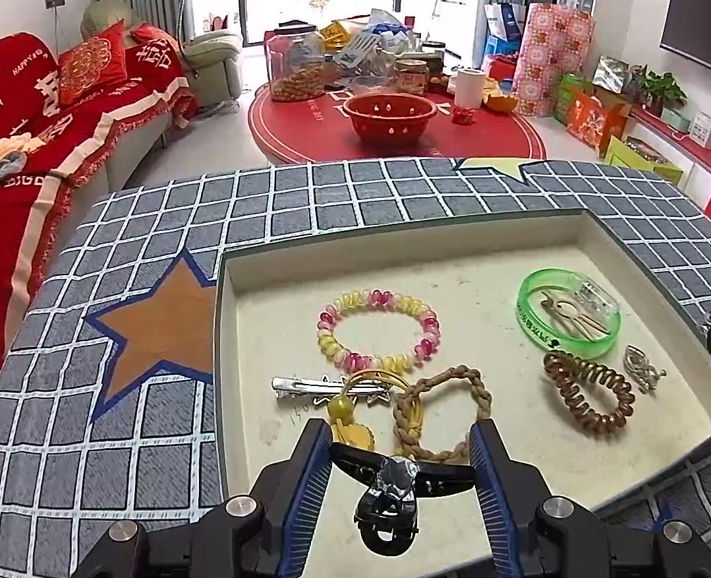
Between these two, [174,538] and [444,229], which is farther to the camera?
[444,229]

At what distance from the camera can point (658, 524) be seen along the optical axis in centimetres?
14.2

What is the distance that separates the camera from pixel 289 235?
331 mm

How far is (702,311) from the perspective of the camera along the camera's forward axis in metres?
0.256

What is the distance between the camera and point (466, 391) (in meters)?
0.212

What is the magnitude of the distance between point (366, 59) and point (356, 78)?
71mm

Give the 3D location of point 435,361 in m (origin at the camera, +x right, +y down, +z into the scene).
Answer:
(0.046, 0.042, 0.228)

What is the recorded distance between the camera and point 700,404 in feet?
0.625

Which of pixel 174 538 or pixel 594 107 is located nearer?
pixel 174 538

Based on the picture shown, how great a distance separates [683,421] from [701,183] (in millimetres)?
1872

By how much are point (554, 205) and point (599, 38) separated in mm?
2532

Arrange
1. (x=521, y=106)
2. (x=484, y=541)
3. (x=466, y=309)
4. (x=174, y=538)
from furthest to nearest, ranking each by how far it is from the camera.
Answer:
(x=521, y=106) → (x=466, y=309) → (x=484, y=541) → (x=174, y=538)

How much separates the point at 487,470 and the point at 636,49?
2.873 metres

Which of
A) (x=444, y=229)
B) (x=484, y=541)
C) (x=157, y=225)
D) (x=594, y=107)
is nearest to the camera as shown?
(x=484, y=541)

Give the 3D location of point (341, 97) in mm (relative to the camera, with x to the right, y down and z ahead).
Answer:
(-50, -526, 1031)

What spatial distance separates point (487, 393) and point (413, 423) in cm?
4.4

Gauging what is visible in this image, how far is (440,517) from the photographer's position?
0.531 feet

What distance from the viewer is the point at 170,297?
0.283m

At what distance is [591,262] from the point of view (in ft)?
0.981

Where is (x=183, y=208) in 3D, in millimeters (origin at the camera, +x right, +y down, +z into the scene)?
(-177, -85, 387)

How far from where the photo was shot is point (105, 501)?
0.169m

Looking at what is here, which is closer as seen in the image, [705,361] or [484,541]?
[484,541]

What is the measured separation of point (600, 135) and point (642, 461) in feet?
7.267
